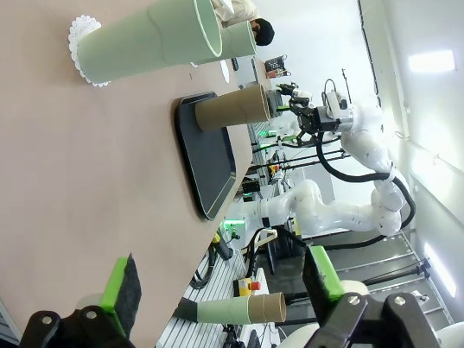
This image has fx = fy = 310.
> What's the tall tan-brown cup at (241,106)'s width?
About 0.069 meters.
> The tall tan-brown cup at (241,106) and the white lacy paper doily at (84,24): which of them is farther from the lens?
The tall tan-brown cup.
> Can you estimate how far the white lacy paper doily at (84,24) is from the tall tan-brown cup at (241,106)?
About 0.372 meters.
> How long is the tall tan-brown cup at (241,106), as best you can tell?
About 0.159 meters.
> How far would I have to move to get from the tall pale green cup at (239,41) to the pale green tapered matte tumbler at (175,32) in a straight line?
About 0.446 meters.
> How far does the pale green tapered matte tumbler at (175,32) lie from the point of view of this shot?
About 0.287 meters.
